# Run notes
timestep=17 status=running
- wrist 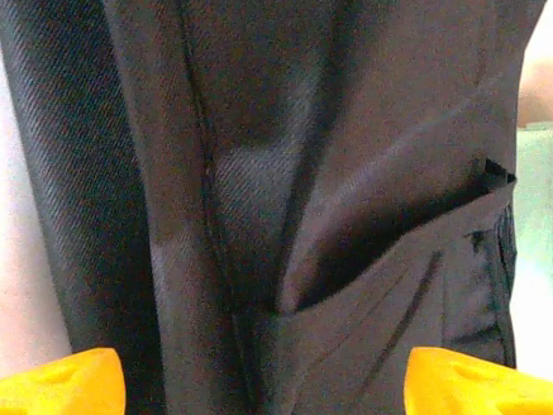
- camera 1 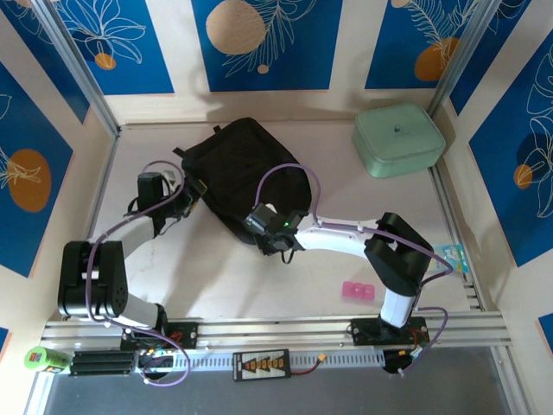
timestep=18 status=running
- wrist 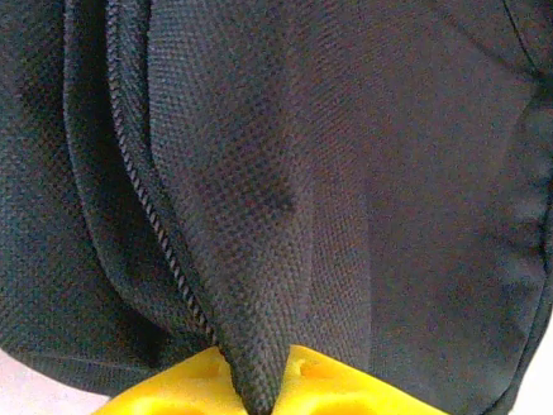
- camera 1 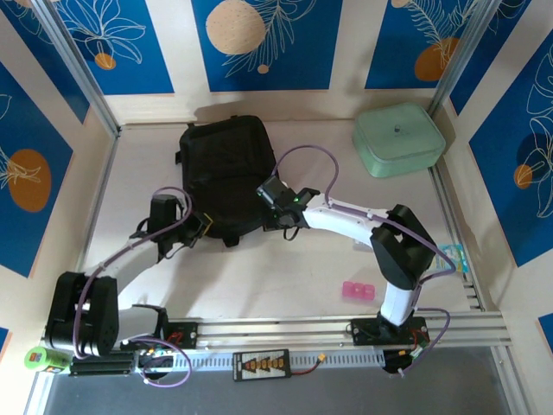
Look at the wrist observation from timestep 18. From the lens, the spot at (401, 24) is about 7.9 inches away.
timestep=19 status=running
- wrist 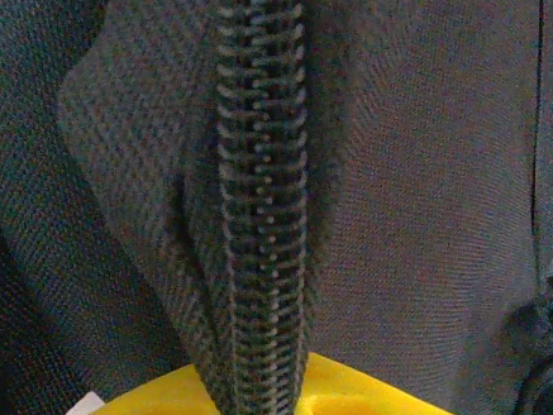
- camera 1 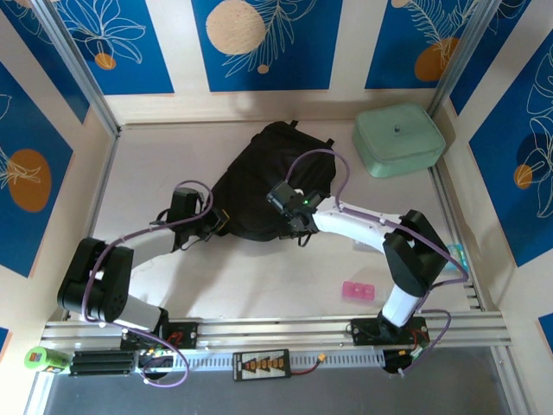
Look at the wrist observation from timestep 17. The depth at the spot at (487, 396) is 2.9 inches.
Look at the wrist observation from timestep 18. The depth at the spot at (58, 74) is 3.3 inches.
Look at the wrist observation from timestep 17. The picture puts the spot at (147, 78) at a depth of 4.3 inches.
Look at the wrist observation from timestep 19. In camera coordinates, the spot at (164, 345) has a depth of 4.0 inches.
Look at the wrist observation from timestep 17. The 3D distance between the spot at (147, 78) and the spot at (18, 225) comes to 2.8 inches.
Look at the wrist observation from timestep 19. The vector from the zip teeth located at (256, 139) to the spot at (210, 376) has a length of 1.3 inches.
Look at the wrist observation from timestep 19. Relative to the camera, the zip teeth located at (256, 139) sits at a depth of 2.1 inches.
